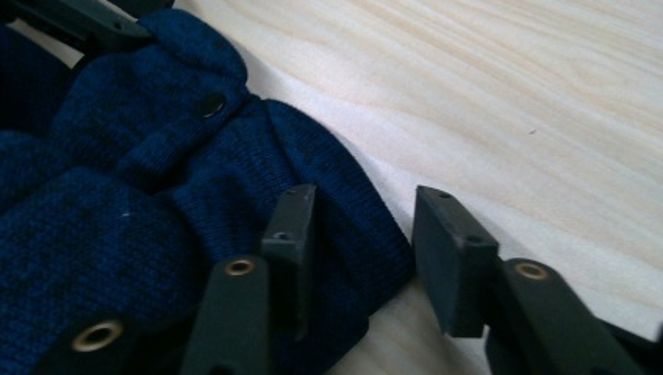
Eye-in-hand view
Input: From where this photo was taken, how far away is pixel x=269, y=261?
[A] 0.212 metres
[B] 0.070 metres
[C] 0.101 metres
[D] 0.146 metres
Output: B
Input: pixel x=188, y=207 further from lens than pixel x=463, y=192
[A] No
[B] Yes
Output: A
Input: camera to pixel x=543, y=274 distance pls
[A] 0.016 metres
[B] 0.127 metres
[C] 0.064 metres
[D] 0.032 metres
Output: C
